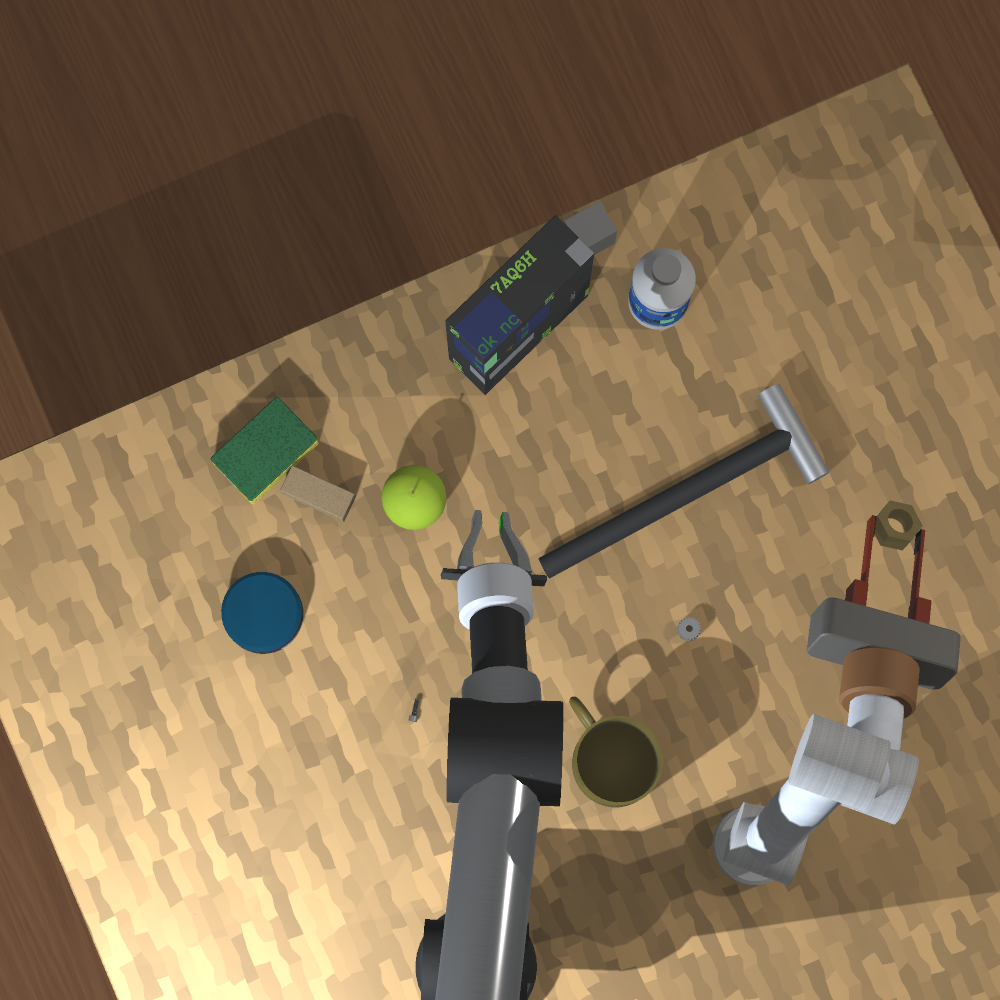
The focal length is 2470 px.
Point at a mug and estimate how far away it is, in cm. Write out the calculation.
Pixel: (615, 758)
Edge pixels: (615, 716), (619, 806)
Span in pixels = √((619 - 615)² + (806 - 716)²) = 90 px
True span ≈ 9.5 cm
Distance = focal length · true span / span in pixels = 2470 · 9.5 / 90 = 260.7 cm
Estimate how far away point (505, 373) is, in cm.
266.8
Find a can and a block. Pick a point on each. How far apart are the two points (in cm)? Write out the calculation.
Can: at (262, 612), depth ≈ 260.7 cm
Block: at (593, 227), depth ≈ 265.1 cm
Difference across the image ≈ 54.1 cm
Depth difference = 265.1 - 260.7 = 4.4 cm
Distance = √(difference across the image² + depth difference²) = √(54.1² + 4.4²) = 54.3 cm
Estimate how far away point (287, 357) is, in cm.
268.4
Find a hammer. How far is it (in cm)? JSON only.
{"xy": [700, 483], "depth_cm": 263.8}
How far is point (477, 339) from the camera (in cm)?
249.3
